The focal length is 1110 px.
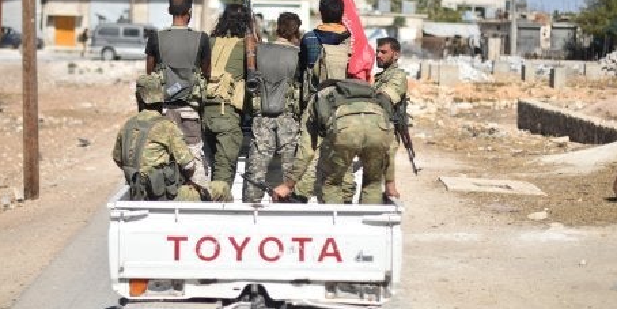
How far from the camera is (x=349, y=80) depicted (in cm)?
737

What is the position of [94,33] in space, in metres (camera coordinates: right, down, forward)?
(-11.15, -6.30, 57.33)

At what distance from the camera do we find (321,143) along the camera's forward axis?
25.0 feet

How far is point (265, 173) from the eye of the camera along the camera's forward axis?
8443 mm

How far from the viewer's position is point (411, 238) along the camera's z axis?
12.3 meters

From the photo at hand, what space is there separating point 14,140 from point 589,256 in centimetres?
1604

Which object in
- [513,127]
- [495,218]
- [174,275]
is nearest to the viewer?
[174,275]

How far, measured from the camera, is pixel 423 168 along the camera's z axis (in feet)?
63.4

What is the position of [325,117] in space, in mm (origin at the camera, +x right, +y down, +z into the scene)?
(111, -240, 7254)

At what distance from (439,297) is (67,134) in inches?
730

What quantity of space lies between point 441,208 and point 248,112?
6.30 m

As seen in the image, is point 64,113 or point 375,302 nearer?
point 375,302

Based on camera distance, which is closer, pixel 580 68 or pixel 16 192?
pixel 16 192

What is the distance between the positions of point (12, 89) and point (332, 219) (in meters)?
36.3

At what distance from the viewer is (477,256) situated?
1128 centimetres

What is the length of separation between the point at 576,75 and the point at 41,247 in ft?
114

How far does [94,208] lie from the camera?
14.4m

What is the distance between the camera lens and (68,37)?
75273 mm

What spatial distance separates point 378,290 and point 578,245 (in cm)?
546

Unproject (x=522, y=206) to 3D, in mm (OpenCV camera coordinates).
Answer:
(2766, 667, 14434)

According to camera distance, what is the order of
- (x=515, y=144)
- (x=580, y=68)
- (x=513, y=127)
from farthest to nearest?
(x=580, y=68), (x=513, y=127), (x=515, y=144)

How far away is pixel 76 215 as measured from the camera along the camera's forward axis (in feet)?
45.8

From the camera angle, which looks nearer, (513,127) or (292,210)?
(292,210)
